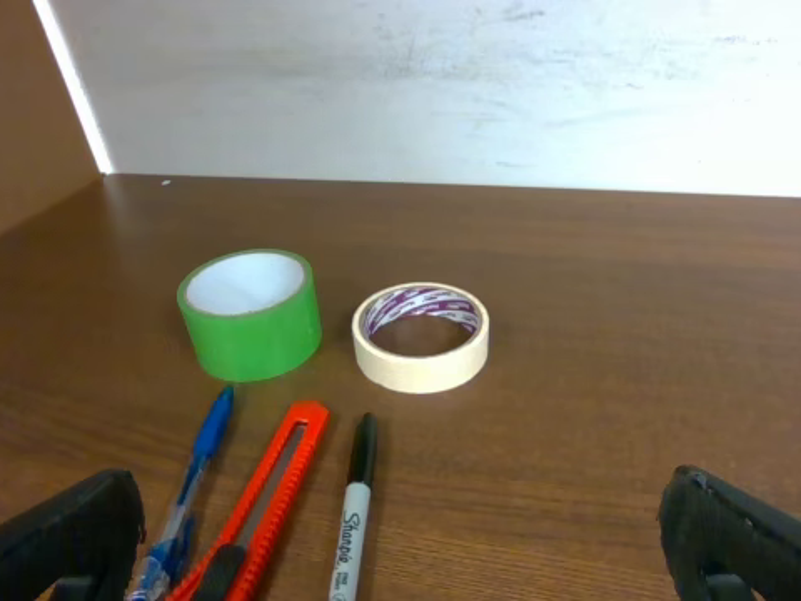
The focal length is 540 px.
> Relative to the green tape roll at (246, 294), is a leftward gripper move in the camera view a move away from or toward it? Answer in JSON.
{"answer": "toward"}
> Swinging the camera right or left: which one points it more away from the green tape roll at (246, 294)? Answer in JSON.
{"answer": "right"}
